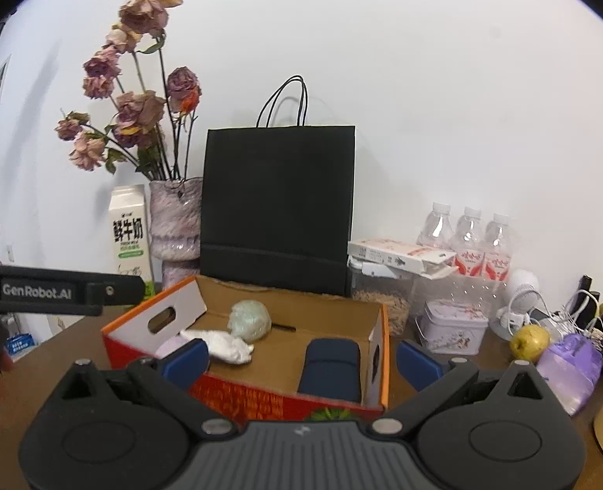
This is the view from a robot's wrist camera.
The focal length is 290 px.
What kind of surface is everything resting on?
Everything is resting on a brown tabletop set against a plain white wall.
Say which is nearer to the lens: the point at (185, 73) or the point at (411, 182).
The point at (185, 73)
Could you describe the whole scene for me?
A robot gripper reaches toward an open cardboard box with red sides that holds a dark blue case and some pale crumpled items. Behind it are a vase of dusty pink flowers, a milk carton and a black paper bag with handles. To the right are clear bottles with red labels, a plastic container, a small white decorated box, a yellowish fruit, some white cables and a purple pouch.
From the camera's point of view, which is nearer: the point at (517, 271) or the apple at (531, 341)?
The apple at (531, 341)
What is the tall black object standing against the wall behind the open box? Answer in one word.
Bag
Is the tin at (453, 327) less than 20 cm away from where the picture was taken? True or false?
False
